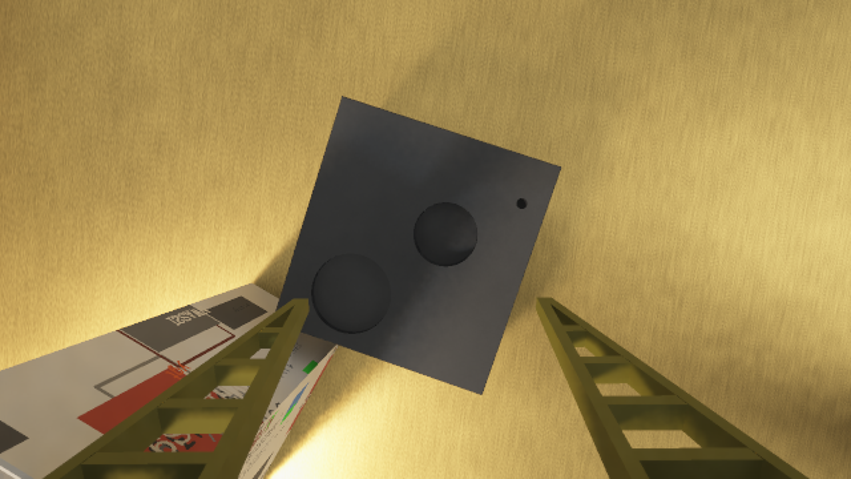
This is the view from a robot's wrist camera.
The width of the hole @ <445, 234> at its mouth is 3cm.
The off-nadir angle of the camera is 5°.
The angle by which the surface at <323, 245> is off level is 0°.
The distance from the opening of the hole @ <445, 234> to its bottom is 1cm.
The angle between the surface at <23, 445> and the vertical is 0°.
